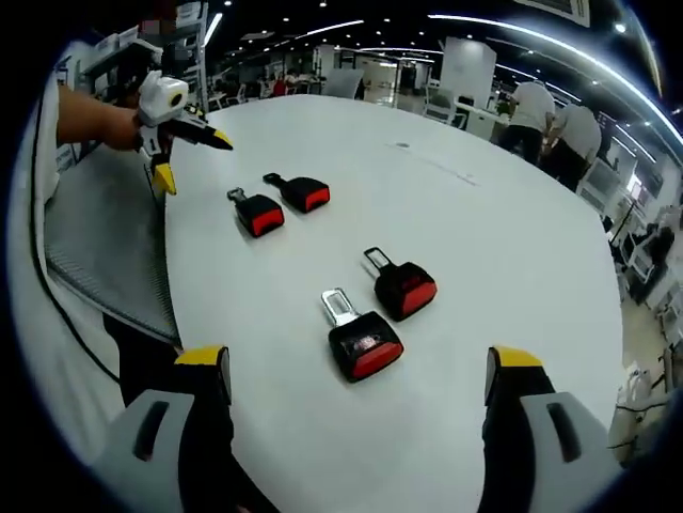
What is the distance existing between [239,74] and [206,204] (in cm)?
444.9

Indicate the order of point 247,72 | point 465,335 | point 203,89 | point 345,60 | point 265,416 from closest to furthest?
point 265,416 < point 465,335 < point 203,89 < point 247,72 < point 345,60

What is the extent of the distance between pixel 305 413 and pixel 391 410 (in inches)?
2.81

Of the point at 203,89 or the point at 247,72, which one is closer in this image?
the point at 203,89

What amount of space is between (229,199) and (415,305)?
35.8 centimetres

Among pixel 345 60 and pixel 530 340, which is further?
pixel 345 60

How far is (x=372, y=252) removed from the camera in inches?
11.31

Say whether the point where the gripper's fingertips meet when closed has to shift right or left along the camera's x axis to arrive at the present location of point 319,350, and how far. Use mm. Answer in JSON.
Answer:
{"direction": "left", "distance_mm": 30}

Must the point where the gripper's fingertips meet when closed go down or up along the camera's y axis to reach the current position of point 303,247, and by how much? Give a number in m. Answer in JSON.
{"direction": "up", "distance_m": 0.072}

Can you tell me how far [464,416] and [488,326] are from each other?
0.11 m

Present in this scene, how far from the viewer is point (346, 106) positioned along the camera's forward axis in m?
1.01

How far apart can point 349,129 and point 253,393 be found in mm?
741

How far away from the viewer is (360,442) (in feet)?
0.44

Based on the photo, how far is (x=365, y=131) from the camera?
0.67 m

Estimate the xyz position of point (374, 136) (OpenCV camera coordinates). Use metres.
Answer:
(0.082, -0.375, 0.641)

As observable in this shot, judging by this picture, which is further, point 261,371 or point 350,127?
point 350,127

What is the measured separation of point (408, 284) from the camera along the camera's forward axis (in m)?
0.21

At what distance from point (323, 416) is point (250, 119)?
113.0 cm

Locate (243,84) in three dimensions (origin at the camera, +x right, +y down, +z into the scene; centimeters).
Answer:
(-188.6, -309.1, 292.0)

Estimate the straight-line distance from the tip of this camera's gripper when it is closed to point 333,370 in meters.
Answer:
0.07

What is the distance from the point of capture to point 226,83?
277.0 cm

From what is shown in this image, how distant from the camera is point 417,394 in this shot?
16.6 cm

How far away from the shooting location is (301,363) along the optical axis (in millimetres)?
185

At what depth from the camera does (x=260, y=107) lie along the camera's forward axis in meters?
1.05

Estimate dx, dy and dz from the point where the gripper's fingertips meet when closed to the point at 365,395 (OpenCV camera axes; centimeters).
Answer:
(1.1, 5.8, 4.1)

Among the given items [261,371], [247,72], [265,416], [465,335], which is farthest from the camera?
[247,72]

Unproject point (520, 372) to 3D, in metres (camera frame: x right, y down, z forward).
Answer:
(0.071, 0.048, 0.064)
